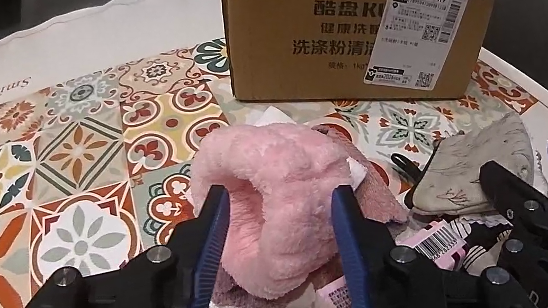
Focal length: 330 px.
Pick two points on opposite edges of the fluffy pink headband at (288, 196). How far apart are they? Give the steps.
Physical size ≈ 6.9 cm
Opposite edges: (243, 124), (328, 261)
Apparent size = √((328 - 243)² + (261 - 124)²) = 161 px
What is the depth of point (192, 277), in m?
0.074
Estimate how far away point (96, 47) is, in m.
0.398
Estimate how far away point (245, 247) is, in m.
0.134
